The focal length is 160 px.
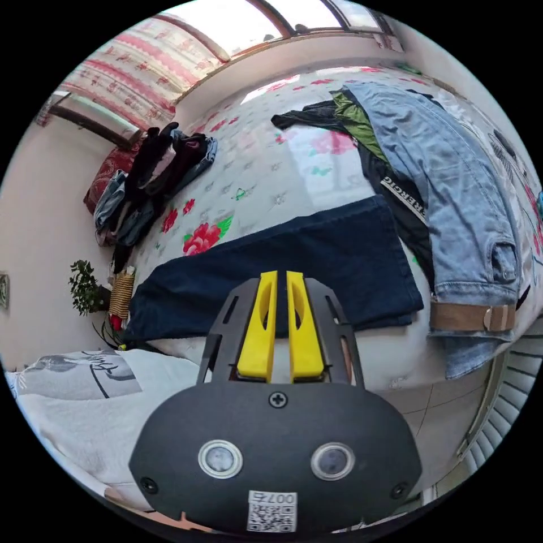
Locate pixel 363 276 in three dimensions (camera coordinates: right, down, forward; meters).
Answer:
(0.143, 0.000, 0.228)

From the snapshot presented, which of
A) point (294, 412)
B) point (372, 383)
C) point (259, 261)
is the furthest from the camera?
point (259, 261)

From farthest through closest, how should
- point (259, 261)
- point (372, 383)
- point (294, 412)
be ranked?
point (259, 261)
point (372, 383)
point (294, 412)

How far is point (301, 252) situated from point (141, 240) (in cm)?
93.8

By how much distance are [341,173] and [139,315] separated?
778 millimetres

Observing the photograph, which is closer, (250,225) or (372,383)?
(372,383)

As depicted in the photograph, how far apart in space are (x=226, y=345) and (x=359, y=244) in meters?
0.26

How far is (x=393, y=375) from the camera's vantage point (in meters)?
0.17

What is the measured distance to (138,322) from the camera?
463 millimetres

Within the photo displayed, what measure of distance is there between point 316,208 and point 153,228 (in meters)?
0.80

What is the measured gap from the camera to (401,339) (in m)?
0.18

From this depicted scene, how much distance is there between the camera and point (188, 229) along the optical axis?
0.48 m

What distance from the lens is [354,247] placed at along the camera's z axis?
9.61 inches

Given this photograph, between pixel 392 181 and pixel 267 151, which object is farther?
pixel 267 151

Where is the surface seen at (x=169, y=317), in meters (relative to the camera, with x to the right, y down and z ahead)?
(-0.298, 0.119, 0.394)

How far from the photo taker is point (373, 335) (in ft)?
0.68

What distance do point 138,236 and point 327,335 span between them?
3.207 feet

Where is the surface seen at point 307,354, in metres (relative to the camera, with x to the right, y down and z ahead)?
(0.015, 0.034, 0.064)

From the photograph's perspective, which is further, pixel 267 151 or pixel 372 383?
pixel 267 151

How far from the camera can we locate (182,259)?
40.2 cm

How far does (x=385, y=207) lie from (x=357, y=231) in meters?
0.07

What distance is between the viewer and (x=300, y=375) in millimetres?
58

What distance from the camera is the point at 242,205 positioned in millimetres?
385
